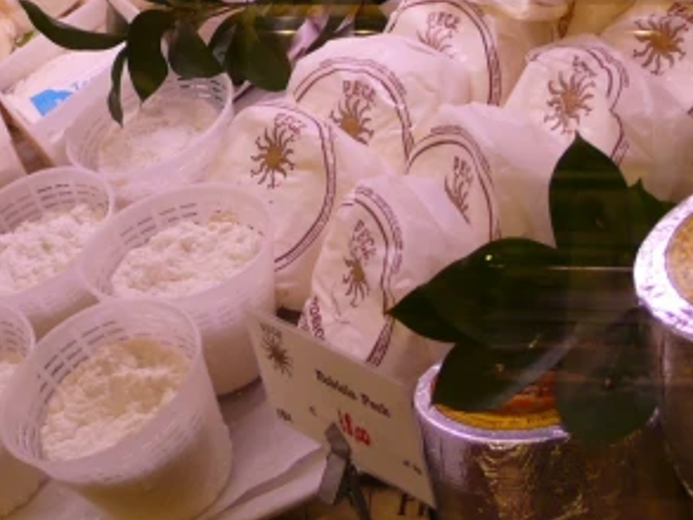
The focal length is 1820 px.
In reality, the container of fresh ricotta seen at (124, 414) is 9 cm wide.
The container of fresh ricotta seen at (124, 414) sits 83 cm from the camera.
